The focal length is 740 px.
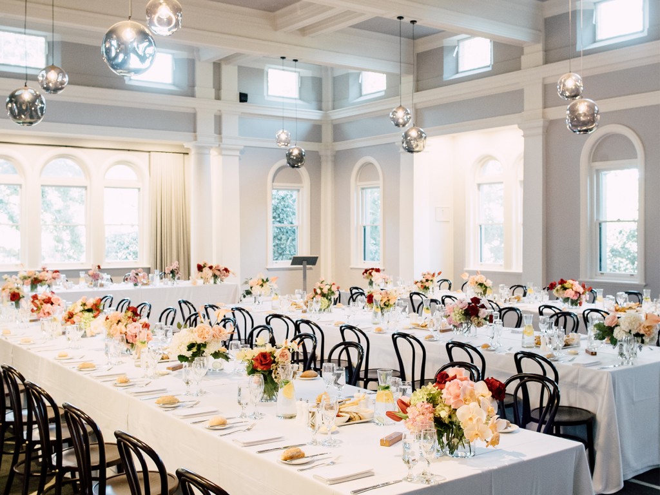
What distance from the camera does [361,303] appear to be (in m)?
9.35

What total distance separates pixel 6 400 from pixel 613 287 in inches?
300

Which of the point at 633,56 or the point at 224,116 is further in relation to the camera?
the point at 224,116

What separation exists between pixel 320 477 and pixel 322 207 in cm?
1253

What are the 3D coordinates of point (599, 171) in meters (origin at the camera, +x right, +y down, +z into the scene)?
(3.76, -1.07, 10.29)

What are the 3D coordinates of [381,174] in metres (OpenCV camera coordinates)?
(0.96, -1.38, 13.86)

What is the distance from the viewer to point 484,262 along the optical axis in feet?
43.3

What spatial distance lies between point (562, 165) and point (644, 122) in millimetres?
1334

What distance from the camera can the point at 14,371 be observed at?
14.6 feet

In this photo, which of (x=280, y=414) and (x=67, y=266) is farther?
(x=67, y=266)

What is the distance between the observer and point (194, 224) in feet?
44.9

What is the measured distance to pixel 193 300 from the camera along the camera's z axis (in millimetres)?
11555

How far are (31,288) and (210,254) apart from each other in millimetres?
4318

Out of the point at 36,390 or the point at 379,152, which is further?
the point at 379,152

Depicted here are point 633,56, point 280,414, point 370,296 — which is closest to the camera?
point 280,414

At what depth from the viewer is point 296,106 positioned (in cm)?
1466

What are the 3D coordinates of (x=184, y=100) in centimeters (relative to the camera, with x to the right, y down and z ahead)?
(-263, -265, 1332)

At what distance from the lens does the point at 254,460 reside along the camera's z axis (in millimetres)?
3174

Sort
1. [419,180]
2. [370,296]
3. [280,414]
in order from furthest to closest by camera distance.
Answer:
[419,180] > [370,296] > [280,414]

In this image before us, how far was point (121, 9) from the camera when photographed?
9406 mm

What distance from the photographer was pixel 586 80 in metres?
10.2

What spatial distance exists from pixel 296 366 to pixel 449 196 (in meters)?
9.88

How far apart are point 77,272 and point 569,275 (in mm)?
8503
